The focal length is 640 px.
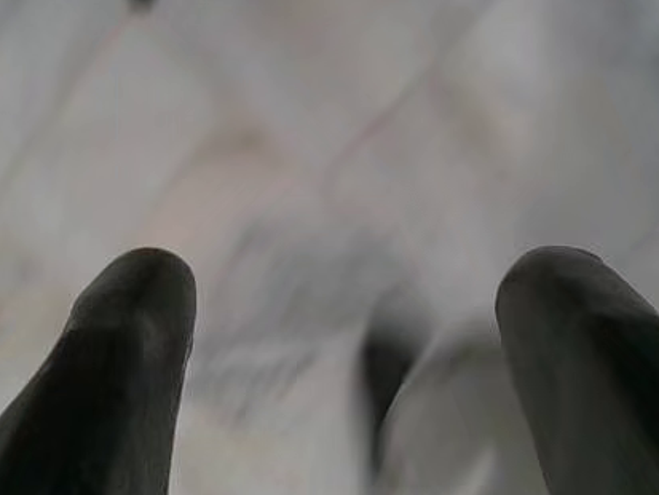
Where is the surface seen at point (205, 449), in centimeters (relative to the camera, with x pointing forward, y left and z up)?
(60.9, 11.8, -19.1)

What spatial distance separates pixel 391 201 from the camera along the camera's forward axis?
62.9 cm

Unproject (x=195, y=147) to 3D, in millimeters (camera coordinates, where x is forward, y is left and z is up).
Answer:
(628, 130, 97)

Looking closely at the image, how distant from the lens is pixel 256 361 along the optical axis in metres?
0.616

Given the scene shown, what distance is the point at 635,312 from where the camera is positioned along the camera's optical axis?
0.263 ft

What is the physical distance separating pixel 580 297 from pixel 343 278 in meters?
0.540

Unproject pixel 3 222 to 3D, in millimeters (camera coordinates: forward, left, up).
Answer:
(626, 321, 25)

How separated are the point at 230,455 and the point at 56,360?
1.883 feet

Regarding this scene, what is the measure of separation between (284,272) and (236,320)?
0.065 meters

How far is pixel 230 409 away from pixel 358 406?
121mm

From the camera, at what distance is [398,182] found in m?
0.630

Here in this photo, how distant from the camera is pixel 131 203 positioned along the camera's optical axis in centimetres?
62.4

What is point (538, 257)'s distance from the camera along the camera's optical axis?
102 mm

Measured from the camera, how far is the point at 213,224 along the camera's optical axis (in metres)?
0.624

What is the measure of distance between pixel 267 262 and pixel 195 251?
0.070 meters

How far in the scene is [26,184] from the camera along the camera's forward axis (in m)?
0.629

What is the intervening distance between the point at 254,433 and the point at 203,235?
0.195 meters

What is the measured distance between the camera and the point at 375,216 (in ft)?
2.060
